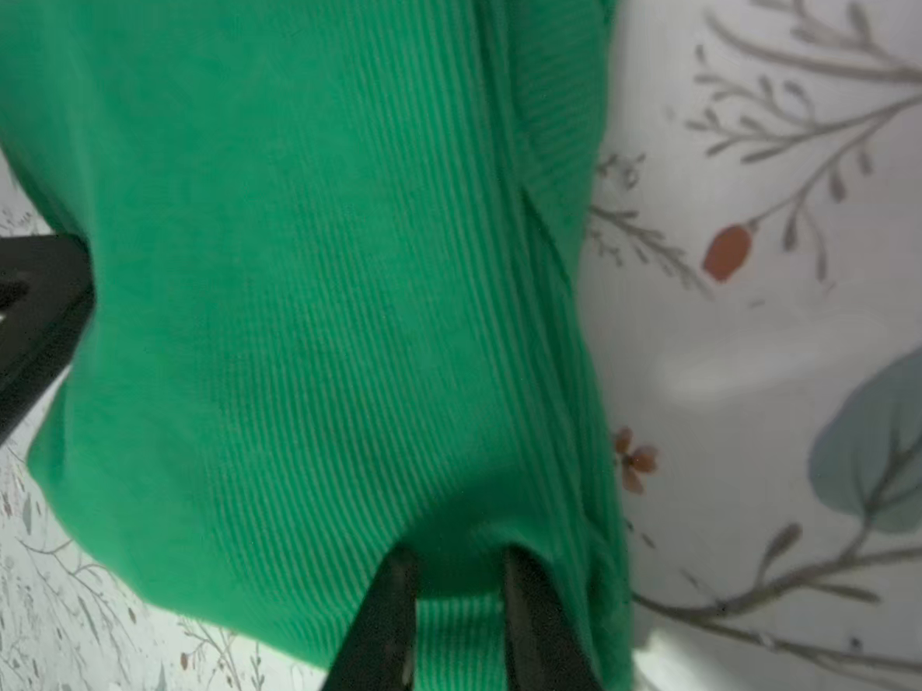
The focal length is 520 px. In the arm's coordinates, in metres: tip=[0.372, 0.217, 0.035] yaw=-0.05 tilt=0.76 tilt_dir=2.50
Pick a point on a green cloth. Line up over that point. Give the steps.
Green cloth: at (282, 71)
Where the gripper would land: (456, 582)
Offset right in the picture ≈ -0.028 m
Offset up in the picture ≈ 0.087 m
Picture right, in the arm's axes = (cos(yaw), sin(yaw)) = (cos(-0.05), sin(-0.05)) = (0.999, -0.050)
Picture up, in the arm's axes = (-sin(yaw), cos(yaw)) = (0.050, 0.999)
Move = offset right × picture right + offset up × picture up = -0.028 × (0.999, -0.050) + 0.087 × (0.050, 0.999) = (-0.024, 0.088) m
New position = tip + move = (0.372, 0.217) + (-0.024, 0.088) = (0.348, 0.305) m
Distance to move = √((-0.024)² + 0.088²) = 0.091 m
Already lined up (within 0.02 m)? 0.091 ≥ 0.02, so no
